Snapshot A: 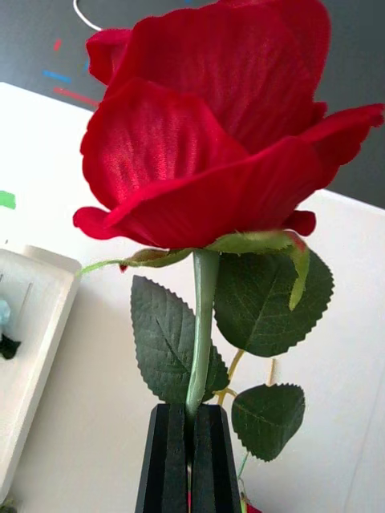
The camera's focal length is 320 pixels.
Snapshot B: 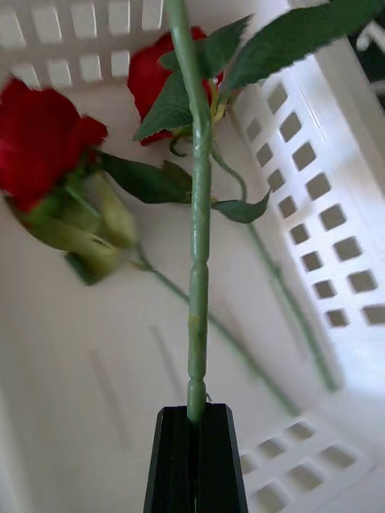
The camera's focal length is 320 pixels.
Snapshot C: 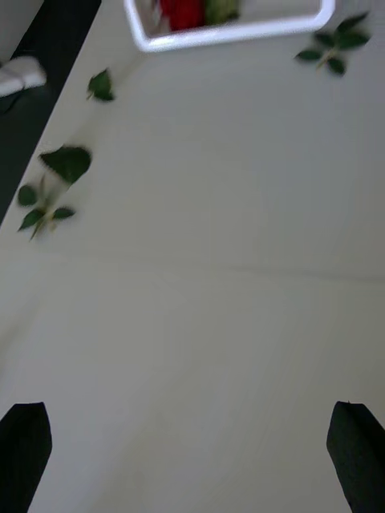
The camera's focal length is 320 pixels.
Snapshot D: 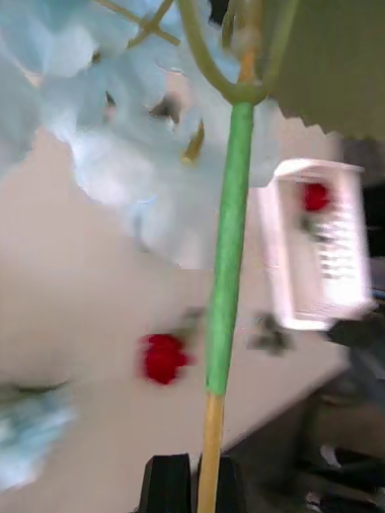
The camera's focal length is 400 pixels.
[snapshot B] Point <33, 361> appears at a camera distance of 220mm.
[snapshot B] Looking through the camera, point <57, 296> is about 232mm away.
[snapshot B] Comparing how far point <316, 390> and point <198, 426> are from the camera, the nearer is point <198, 426>.
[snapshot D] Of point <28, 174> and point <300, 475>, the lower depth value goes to point <28, 174>.
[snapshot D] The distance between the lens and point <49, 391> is 490mm.
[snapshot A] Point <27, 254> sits 376mm from the camera.
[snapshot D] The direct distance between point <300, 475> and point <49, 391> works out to 2265mm.
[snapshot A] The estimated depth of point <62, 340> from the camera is 480mm.
